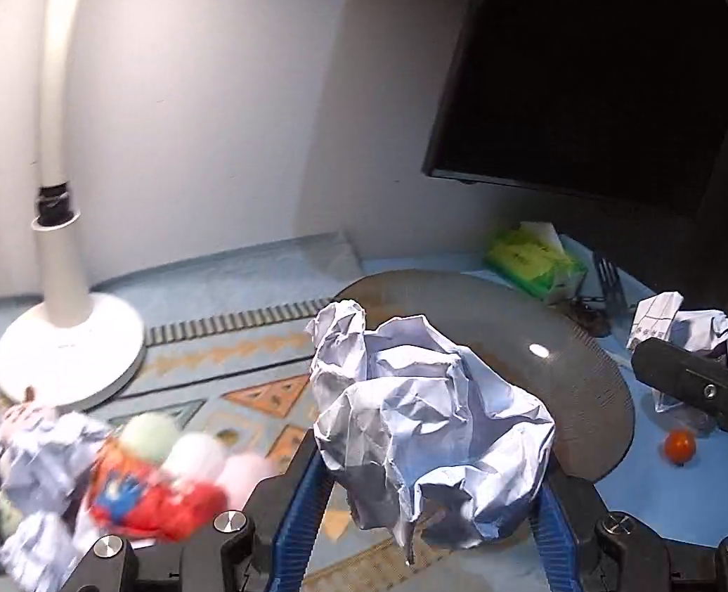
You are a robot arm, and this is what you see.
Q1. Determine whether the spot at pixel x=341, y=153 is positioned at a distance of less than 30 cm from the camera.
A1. no

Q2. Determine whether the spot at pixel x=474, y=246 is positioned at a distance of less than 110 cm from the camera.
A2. yes

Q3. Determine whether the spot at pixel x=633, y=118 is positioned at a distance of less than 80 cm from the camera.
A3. yes

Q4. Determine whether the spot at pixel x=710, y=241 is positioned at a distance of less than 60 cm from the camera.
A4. no

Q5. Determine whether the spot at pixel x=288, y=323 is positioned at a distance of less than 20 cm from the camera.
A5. no

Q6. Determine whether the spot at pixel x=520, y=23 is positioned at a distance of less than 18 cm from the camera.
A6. no

